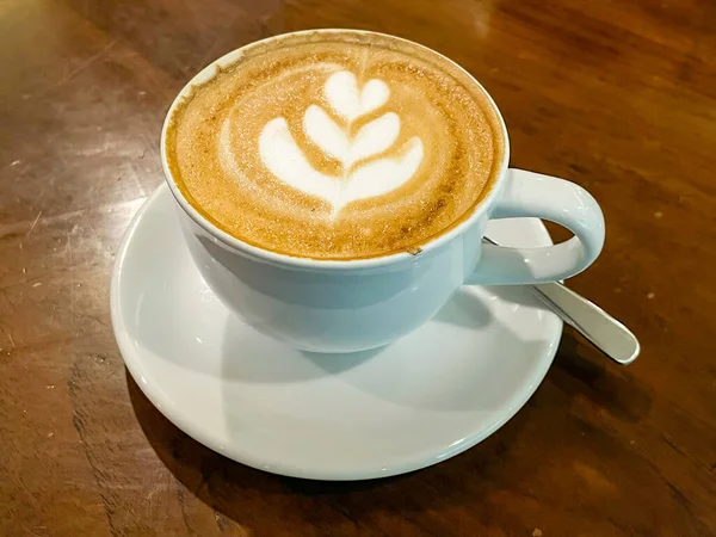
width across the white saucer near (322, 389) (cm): 13.6
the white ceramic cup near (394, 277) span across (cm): 9.4
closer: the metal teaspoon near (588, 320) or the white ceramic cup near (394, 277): white ceramic cup
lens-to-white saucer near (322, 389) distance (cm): 33.8
